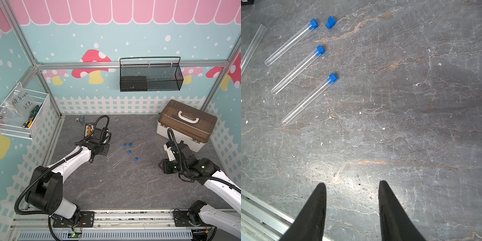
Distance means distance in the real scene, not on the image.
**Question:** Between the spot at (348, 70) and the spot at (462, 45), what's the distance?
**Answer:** 0.204 m

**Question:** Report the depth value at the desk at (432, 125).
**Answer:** 0.241 m

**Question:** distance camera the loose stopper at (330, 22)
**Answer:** 0.285 m

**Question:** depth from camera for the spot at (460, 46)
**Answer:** 0.240 m

